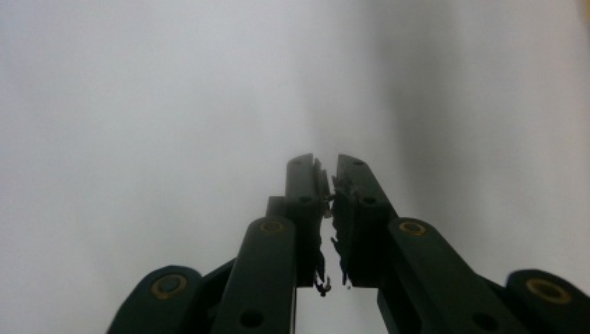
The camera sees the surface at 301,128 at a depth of 0.16 m.
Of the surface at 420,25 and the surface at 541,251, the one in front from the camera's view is the surface at 420,25.
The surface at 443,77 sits 0.16 m from the camera.
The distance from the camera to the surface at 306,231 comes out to 0.08 m.
